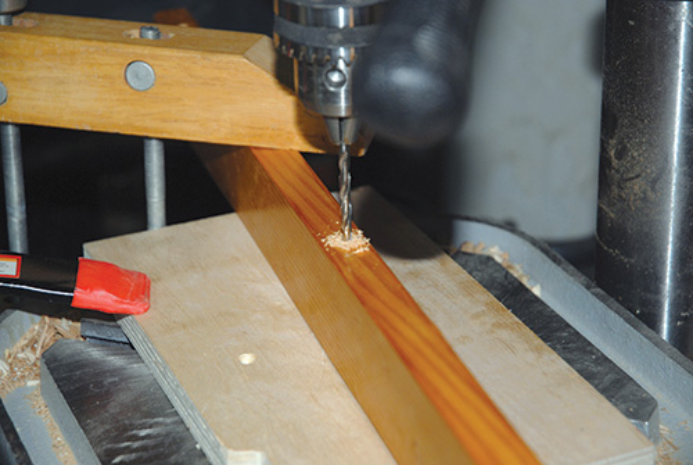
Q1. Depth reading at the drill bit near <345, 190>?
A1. 28.9 inches.

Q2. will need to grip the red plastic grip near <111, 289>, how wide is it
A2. 1.0 inches.

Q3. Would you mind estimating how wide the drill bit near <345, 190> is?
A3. 0.2 inches.

